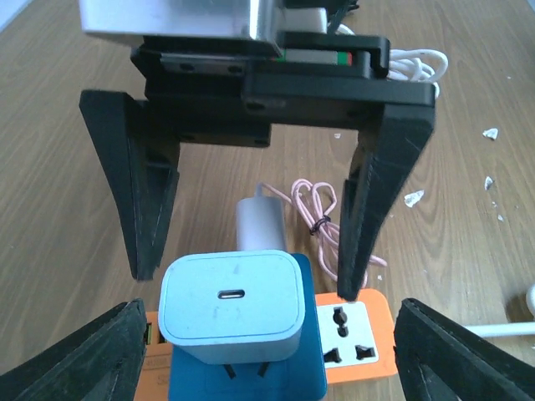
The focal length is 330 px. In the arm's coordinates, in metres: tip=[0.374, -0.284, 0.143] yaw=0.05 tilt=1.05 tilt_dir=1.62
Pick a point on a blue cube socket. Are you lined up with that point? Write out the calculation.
Blue cube socket: at (294, 379)
Where the gripper would land, going straight down: (268, 321)
Error right in the image ≈ 0.008 m
Error up in the image ≈ -0.010 m
Image right, in the arm's axes = (cos(yaw), sin(yaw)) = (cos(0.05), sin(0.05)) = (0.999, 0.050)
Image up, in the arm's axes = (-sin(yaw), cos(yaw)) = (-0.050, 0.999)
Move = error right × image right + error up × image up = 0.008 × (0.999, 0.050) + (-0.010) × (-0.050, 0.999) = (0.008, -0.010) m
Goal = tip + move = (0.374, -0.284) + (0.008, -0.010) = (0.382, -0.294) m
Distance to move = √(0.008² + (-0.010)²) = 0.013 m
Lined up (within 0.02 m)? 0.013 < 0.02, so yes
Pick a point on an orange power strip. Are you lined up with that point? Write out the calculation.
Orange power strip: at (153, 386)
Where the gripper would land, going straight down: (268, 321)
Error right in the image ≈ -0.063 m
Error up in the image ≈ -0.007 m
Image right, in the arm's axes = (cos(yaw), sin(yaw)) = (cos(0.05), sin(0.05)) = (0.999, 0.050)
Image up, in the arm's axes = (-sin(yaw), cos(yaw)) = (-0.050, 0.999)
Move = error right × image right + error up × image up = -0.063 × (0.999, 0.050) + (-0.007) × (-0.050, 0.999) = (-0.063, -0.010) m
Goal = tip + move = (0.374, -0.284) + (-0.063, -0.010) = (0.311, -0.294) m
Distance to move = √((-0.063)² + (-0.010)²) = 0.064 m
Lined up (within 0.02 m)? 0.064 ≥ 0.02, so no
